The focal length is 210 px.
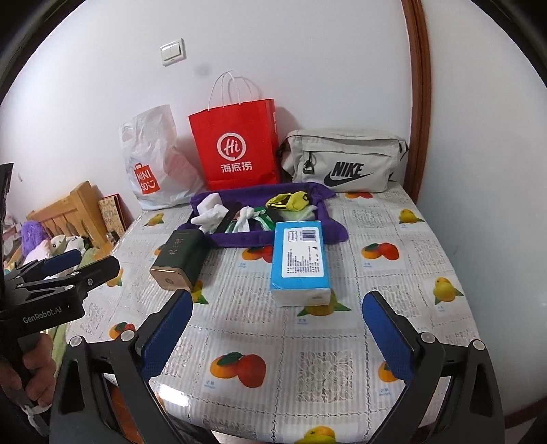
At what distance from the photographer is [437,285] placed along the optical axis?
0.313m

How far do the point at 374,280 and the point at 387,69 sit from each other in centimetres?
65.2

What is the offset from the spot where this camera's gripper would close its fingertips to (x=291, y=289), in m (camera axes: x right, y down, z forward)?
(0.018, 0.047, 0.171)

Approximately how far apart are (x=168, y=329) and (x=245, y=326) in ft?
0.830

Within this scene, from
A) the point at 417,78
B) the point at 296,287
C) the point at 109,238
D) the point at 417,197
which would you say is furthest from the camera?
the point at 109,238

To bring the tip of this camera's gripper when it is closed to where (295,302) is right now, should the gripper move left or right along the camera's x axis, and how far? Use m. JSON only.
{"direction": "right", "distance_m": 0.027}

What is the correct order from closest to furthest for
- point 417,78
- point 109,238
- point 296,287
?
point 296,287 → point 417,78 → point 109,238

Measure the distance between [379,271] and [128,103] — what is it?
973 millimetres

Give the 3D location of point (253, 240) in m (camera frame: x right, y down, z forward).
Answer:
(-0.051, 0.018, 0.442)

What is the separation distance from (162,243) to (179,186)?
0.622 feet

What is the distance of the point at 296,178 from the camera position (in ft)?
1.990

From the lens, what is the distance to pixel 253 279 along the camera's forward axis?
389 millimetres

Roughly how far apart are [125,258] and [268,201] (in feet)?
1.429

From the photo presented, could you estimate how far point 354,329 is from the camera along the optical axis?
285 millimetres

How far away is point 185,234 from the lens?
41.2 cm

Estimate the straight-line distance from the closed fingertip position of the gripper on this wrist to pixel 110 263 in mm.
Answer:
140

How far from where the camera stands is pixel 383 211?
509 mm

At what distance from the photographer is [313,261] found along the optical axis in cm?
33.0

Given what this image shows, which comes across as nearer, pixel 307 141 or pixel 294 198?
pixel 294 198

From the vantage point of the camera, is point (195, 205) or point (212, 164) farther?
point (212, 164)

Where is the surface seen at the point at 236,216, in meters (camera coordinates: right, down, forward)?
(-0.102, -0.041, 0.514)

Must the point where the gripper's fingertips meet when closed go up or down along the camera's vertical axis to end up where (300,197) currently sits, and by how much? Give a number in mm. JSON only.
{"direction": "up", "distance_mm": 117}

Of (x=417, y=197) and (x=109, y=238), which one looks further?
(x=109, y=238)

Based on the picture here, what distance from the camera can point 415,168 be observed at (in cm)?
62.9

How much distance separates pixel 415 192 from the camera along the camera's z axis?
26.51 inches

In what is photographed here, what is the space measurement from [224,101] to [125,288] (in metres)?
0.613

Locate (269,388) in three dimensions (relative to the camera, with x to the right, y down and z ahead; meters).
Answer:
(-0.012, 0.214, 0.231)
